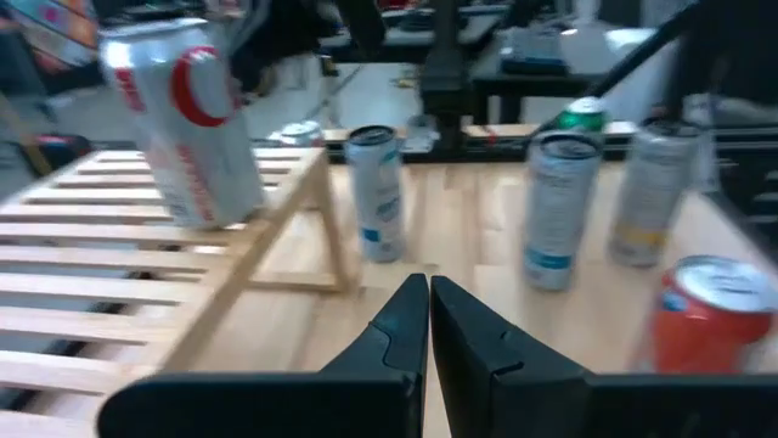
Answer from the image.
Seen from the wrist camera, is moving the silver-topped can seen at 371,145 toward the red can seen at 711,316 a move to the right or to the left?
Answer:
right
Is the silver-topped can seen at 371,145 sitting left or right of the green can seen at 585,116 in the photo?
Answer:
left
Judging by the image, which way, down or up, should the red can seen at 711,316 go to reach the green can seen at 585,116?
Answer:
up
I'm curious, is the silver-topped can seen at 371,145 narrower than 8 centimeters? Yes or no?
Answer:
yes
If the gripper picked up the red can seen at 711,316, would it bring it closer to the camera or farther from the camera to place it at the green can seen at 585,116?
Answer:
farther
